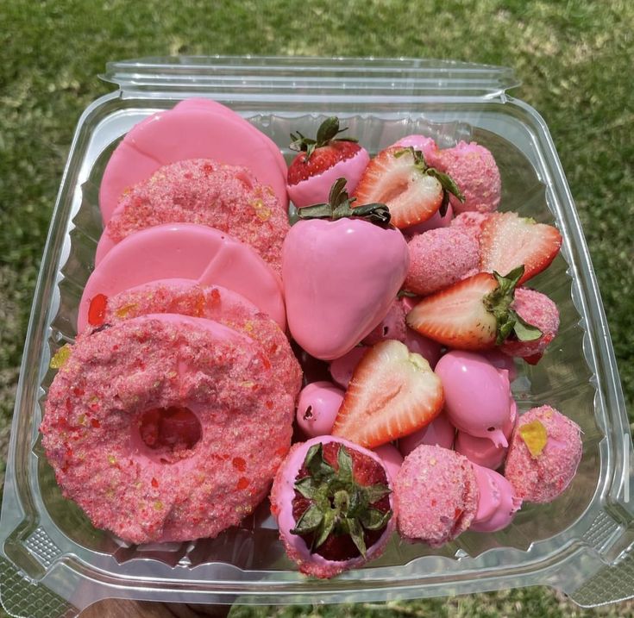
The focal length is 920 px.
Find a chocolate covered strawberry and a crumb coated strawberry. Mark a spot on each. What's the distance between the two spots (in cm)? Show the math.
Chocolate covered strawberry: at (341, 273), depth ≈ 32.0 cm
Crumb coated strawberry: at (331, 505), depth ≈ 30.2 cm
Offset across the image ≈ 7.7 cm
Depth offset = 32.0 − 30.2 = 1.8 cm
Total distance = √(offset across the image² + depth offset²) = √(7.7² + 1.8²) = 7.9 cm
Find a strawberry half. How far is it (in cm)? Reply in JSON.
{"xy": [473, 313], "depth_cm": 33.4}
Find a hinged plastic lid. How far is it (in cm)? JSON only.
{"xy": [311, 77], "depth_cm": 42.2}
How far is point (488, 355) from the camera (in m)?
0.346
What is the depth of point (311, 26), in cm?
54.6
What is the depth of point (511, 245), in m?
0.360
